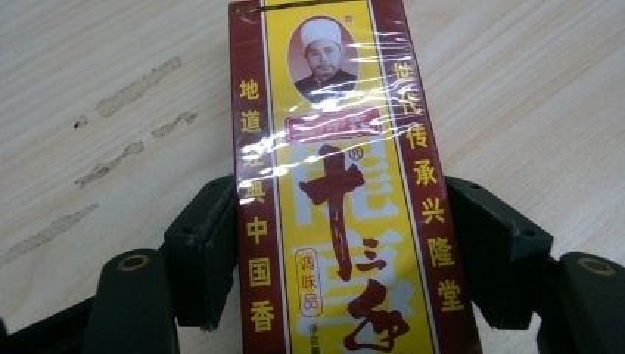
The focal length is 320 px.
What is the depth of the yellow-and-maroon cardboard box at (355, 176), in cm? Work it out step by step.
Actual size ~ 5.3 cm
Opposite edges: (237, 182), (442, 173)
Size in the image = sqrt((442 - 237)**2 + (182 - 173)**2) = 205 px
Depth = focal length * actual size / size in the image = 320 * 5.3 / 205 = 8.3 cm
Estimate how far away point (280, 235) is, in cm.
7.9
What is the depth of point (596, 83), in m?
0.120
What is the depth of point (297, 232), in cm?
7.9
